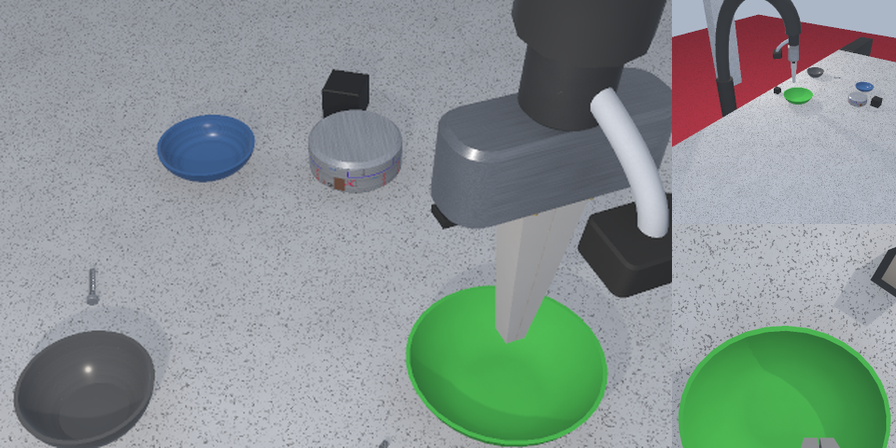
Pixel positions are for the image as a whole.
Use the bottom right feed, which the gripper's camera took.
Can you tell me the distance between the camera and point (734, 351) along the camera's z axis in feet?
0.637

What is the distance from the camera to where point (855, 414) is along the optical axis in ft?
0.695

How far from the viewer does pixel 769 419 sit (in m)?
0.223

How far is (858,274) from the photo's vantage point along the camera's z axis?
21.1 cm

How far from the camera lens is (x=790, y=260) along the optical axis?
210mm

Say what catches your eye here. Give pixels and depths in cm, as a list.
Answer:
- bowl (778, 407): 22.1 cm

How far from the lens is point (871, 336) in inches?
8.56

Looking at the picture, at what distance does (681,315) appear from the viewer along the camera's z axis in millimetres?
216
